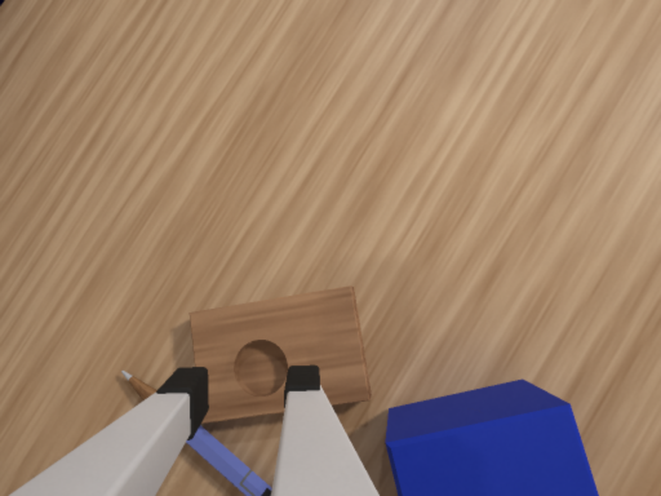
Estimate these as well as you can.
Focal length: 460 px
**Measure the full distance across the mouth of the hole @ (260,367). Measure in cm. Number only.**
2.3

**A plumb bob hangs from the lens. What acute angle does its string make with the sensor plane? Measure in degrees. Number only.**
78

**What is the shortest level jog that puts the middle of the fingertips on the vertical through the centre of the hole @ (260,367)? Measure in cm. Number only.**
1.5

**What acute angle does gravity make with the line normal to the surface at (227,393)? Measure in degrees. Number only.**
0

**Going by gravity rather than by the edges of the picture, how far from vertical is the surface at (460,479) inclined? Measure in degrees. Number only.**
90

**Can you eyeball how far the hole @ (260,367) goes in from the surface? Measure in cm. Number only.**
0.7

